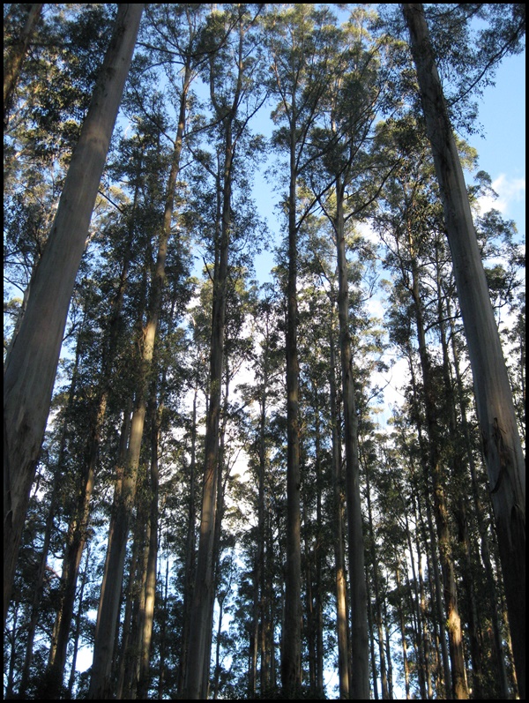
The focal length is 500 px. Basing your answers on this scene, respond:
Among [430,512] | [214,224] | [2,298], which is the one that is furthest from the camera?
[430,512]

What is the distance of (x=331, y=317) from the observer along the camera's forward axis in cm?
1759

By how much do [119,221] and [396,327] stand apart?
27.7 ft

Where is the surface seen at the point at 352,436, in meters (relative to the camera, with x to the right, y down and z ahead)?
(1.86, 1.80, 10.66)

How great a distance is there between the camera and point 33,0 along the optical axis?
8.03 metres

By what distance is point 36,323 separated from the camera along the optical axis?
3627mm

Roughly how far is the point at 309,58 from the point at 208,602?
15.2m

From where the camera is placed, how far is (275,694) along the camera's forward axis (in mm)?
8750

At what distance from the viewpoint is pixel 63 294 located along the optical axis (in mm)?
3852

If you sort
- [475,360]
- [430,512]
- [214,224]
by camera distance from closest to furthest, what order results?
[475,360] < [214,224] < [430,512]

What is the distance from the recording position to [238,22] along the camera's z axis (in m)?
14.8

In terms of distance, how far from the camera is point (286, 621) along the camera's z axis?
873 cm

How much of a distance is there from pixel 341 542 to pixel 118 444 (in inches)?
279

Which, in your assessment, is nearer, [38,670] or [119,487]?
[119,487]

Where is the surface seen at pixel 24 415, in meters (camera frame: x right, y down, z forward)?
(-1.54, 0.41, 3.21)

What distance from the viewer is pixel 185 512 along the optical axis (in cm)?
2011

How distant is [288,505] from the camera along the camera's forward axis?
966 cm

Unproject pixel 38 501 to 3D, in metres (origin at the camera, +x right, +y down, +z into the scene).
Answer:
(-8.26, 5.47, 18.33)

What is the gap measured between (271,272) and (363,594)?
10.3 m

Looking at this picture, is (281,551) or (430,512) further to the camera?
(281,551)

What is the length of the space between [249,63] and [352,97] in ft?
10.6

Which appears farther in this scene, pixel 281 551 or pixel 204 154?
pixel 281 551

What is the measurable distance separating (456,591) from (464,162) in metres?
12.3
